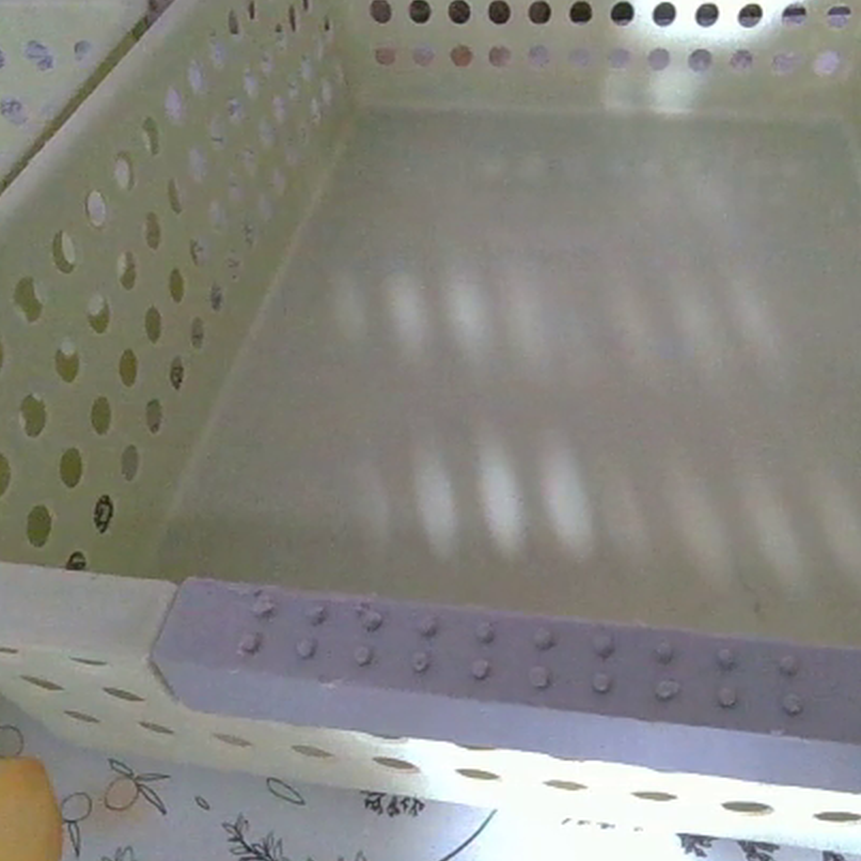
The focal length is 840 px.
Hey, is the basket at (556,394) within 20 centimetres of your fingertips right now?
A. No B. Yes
B. Yes
